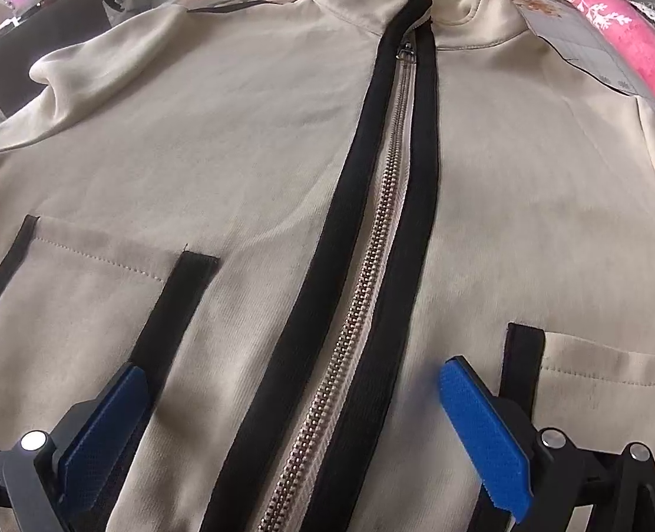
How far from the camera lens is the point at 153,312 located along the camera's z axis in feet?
0.402

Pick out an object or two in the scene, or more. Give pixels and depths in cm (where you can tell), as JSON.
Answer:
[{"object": "cream zip-up jacket", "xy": [235, 158], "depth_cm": 15.9}, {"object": "pink pillow", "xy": [648, 52]}]

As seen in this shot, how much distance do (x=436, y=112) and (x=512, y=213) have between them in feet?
0.242

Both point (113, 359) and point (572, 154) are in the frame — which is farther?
point (572, 154)

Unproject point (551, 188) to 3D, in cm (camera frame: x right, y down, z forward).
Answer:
(11.4, -3.8, 15.4)

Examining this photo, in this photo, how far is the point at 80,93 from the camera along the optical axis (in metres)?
0.190

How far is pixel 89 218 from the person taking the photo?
0.470 feet

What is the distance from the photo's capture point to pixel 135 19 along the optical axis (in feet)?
0.757

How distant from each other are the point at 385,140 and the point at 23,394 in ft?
0.656

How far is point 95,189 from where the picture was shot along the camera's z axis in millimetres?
151

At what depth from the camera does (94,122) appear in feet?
0.592

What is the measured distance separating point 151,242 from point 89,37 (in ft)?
4.688

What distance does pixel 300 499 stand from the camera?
8.9cm

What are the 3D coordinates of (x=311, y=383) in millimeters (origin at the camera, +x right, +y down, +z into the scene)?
(-5, 37, 109)

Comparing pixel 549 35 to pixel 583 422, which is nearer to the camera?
pixel 583 422

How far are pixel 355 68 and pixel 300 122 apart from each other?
0.070 metres

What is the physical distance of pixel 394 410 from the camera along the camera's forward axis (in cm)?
10.6

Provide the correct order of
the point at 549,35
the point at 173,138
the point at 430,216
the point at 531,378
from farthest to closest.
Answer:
the point at 549,35
the point at 173,138
the point at 430,216
the point at 531,378
